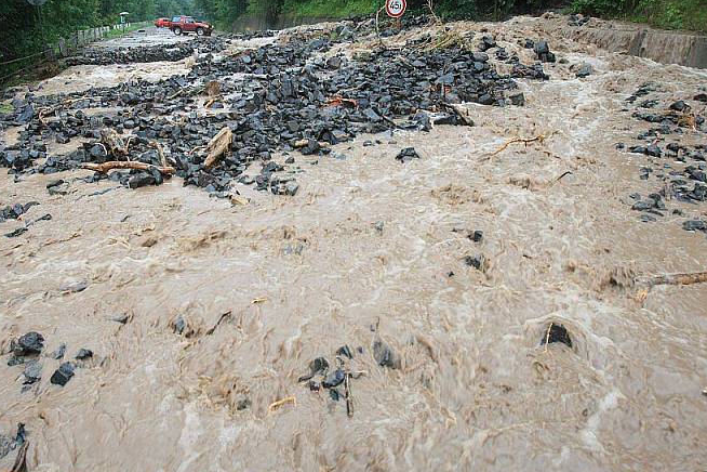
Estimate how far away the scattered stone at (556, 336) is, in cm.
364.6
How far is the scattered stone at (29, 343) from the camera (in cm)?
363.4
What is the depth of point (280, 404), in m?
3.186
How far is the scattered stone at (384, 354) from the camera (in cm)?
355.7
